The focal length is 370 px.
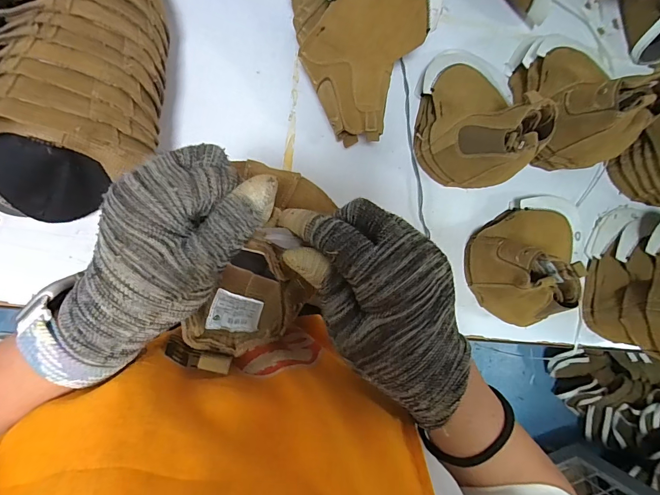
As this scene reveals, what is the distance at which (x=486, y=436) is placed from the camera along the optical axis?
0.241 m

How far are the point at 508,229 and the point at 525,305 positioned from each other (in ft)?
0.455

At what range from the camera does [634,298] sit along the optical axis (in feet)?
2.041

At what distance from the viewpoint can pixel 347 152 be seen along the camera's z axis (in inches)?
25.14

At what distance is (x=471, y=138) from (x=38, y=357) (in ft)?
1.759

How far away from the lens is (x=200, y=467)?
0.183 m

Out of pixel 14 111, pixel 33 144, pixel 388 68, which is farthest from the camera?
pixel 388 68

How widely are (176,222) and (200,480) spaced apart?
127 millimetres

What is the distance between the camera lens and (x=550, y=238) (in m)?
0.610

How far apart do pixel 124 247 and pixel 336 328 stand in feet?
0.387

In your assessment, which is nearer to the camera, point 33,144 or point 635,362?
point 33,144

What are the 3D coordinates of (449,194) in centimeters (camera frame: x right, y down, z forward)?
(21.7, -9.7, 66.3)

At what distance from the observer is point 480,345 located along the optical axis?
4.869ft

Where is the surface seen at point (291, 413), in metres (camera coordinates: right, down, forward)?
(-0.023, 0.099, 0.217)

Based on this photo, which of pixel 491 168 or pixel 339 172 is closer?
pixel 491 168

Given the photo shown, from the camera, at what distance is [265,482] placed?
0.182 metres

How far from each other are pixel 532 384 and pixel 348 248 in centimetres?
170.0

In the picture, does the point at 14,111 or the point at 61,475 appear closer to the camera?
the point at 61,475

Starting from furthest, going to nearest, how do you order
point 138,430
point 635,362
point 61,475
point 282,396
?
point 635,362 > point 282,396 > point 138,430 > point 61,475

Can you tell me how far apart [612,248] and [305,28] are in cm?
66.6

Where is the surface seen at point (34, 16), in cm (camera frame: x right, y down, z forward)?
(-32.9, -25.6, 41.0)

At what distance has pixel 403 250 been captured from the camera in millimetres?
206

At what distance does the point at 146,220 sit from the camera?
179 mm
